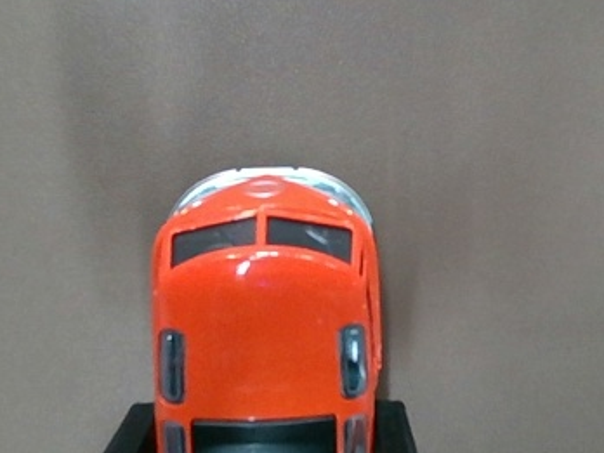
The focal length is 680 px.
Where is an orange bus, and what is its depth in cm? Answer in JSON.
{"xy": [264, 261], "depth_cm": 12.4}
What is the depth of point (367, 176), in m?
0.174
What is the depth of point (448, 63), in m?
0.171
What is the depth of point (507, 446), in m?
0.182
